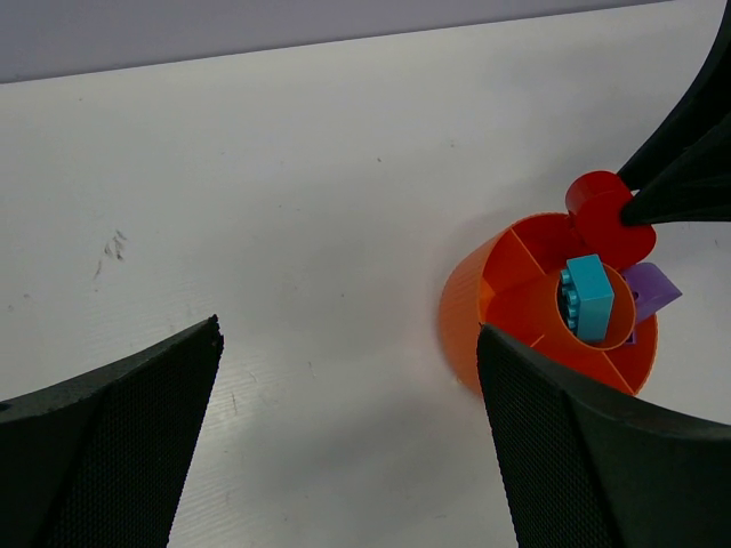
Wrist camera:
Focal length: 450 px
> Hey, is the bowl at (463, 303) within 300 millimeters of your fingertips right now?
yes
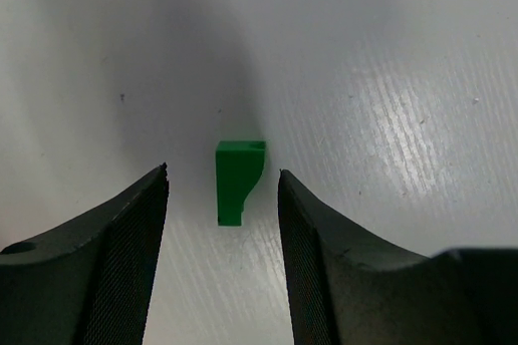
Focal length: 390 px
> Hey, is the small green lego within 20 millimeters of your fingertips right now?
yes
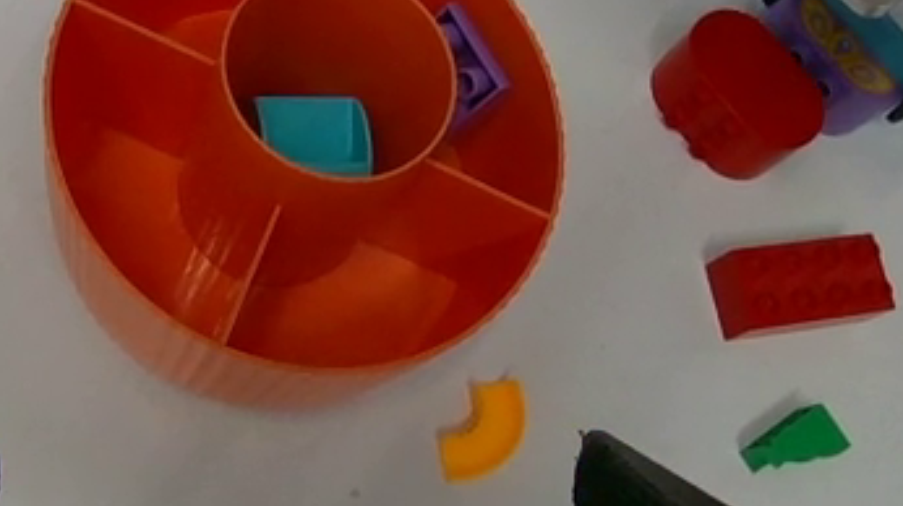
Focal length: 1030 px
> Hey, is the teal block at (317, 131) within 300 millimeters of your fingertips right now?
yes
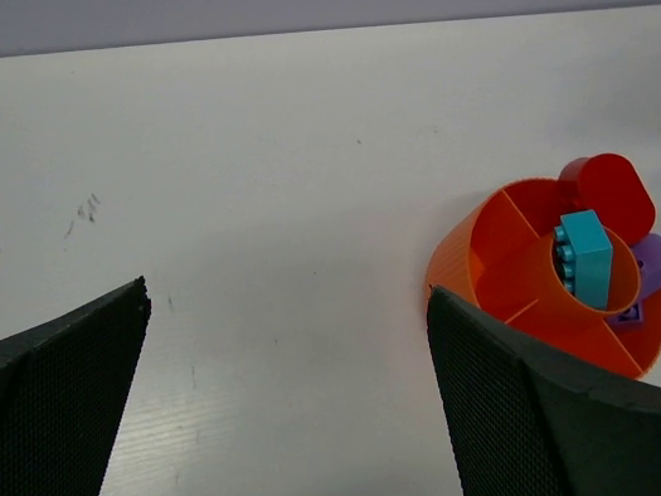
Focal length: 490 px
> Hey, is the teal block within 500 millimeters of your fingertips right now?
yes
